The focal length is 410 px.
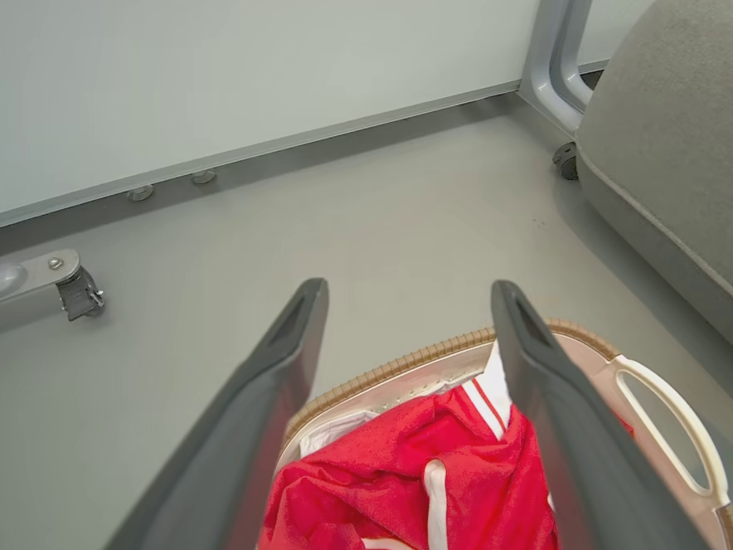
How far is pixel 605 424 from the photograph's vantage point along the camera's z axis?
63mm

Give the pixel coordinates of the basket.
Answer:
[664, 400]

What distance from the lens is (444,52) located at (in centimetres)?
59.1

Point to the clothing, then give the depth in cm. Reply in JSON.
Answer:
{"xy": [399, 492], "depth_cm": 28.4}

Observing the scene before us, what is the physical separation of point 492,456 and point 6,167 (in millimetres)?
608

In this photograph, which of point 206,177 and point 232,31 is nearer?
point 232,31

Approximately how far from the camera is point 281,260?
56.3 cm

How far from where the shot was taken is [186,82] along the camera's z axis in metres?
0.492

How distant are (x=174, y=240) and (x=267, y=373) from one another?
0.577 metres

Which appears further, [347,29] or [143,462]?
[347,29]

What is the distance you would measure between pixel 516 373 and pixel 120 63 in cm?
53.9

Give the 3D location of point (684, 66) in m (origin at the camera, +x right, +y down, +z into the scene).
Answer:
(0.303, -0.200, 0.350)

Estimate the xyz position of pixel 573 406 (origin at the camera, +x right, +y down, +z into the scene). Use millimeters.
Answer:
(36, 23, 67)

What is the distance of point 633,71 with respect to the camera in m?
0.403

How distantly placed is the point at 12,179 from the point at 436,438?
1.865 feet

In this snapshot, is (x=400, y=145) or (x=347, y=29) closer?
(x=347, y=29)

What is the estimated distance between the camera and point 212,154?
1.894 ft

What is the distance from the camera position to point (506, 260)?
546 mm

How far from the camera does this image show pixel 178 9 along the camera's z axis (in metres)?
0.434
